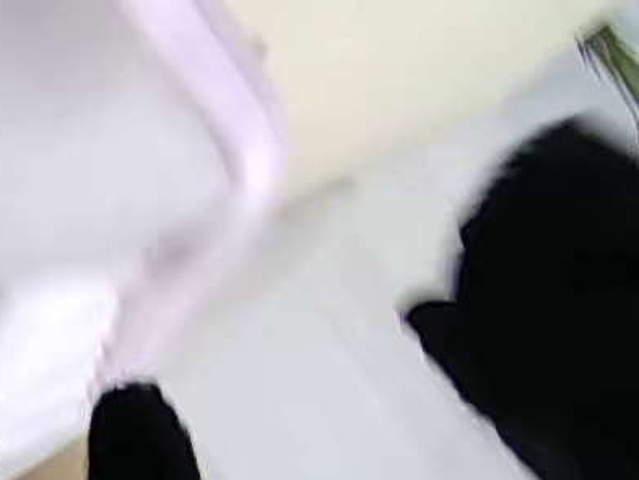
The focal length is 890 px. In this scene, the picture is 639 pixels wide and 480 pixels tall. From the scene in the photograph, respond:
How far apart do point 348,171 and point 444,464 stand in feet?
0.753

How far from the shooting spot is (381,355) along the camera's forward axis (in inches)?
27.47

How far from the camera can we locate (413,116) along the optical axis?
2.286 ft

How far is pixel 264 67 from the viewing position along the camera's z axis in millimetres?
389

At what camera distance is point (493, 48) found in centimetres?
65.8

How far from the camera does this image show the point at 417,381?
27.56 inches

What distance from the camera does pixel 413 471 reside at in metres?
0.658

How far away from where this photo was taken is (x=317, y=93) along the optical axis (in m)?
0.476

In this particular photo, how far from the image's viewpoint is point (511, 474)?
0.688 m

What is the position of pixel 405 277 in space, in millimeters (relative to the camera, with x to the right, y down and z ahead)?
(60, 30, 743)

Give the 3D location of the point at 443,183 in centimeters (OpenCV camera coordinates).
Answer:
(9.2, -4.5, 81.0)

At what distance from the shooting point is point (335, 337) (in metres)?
0.685

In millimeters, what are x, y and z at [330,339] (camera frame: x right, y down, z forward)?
(5, 72, 682)
